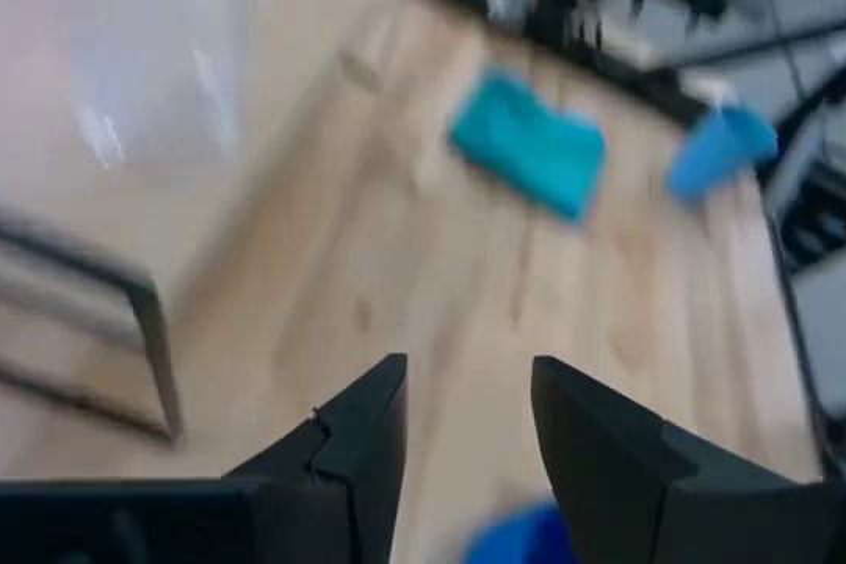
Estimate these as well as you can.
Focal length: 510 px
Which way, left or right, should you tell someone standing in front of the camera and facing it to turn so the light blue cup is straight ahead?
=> Left.
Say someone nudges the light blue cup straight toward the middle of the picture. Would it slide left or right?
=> Left.
